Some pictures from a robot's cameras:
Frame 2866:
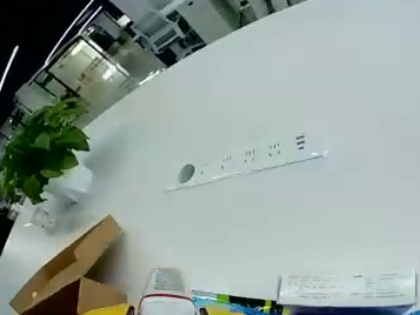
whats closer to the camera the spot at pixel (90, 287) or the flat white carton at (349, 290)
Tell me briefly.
I'd say the flat white carton at (349, 290).
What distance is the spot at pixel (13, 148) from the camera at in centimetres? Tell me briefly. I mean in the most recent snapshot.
Close to 52.4 cm.
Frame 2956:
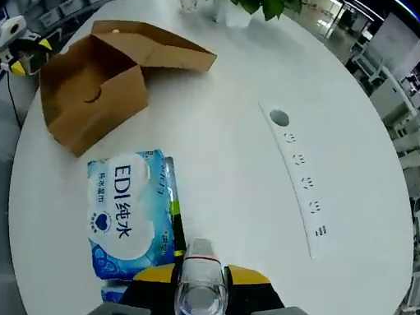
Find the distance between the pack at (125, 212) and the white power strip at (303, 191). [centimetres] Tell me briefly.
Just about 25.5 cm.
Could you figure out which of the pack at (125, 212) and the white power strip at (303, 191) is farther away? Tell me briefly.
The white power strip, by depth.
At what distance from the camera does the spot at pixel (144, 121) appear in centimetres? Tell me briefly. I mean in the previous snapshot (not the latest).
It's 75.2 cm away.
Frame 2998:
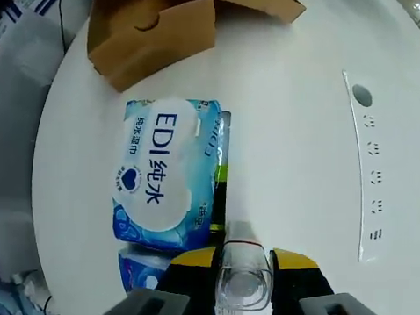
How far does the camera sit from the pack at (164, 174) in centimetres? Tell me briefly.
Roughly 13.8 cm from the viewpoint.
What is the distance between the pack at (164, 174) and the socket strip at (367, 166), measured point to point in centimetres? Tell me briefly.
About 24.8 cm.
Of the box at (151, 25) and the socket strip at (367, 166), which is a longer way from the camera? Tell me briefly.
Farther: the socket strip
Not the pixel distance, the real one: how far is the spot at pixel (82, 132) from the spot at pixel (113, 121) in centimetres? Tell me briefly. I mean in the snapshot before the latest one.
About 5.5 cm.
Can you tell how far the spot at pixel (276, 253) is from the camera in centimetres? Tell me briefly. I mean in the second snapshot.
The camera is 20.4 cm from the spot at pixel (276, 253).
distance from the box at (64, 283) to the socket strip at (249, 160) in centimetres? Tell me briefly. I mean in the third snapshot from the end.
approx 36.4 cm
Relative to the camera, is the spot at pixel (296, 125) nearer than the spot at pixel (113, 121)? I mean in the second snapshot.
no
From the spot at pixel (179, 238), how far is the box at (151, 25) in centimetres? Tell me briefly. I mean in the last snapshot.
They're about 21.1 cm apart.
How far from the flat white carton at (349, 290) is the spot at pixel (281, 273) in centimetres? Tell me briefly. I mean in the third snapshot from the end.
The distance is about 10.7 cm.
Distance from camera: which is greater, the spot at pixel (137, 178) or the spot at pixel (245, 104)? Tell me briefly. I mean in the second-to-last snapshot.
The spot at pixel (245, 104) is the farther one.
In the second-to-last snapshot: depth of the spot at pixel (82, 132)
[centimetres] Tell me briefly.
It's roughly 20.3 cm from the lens.
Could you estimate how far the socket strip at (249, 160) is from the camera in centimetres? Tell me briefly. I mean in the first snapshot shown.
The depth is 38.3 cm.
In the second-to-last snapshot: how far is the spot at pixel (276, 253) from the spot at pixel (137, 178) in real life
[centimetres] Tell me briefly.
About 20.6 cm, straight-line.
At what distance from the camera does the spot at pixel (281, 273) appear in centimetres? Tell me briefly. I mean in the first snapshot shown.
The spot at pixel (281, 273) sits about 24.3 cm away.
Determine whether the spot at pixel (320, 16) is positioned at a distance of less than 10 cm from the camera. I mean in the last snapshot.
no
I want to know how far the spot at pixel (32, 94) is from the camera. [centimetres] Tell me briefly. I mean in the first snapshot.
506.3 cm.
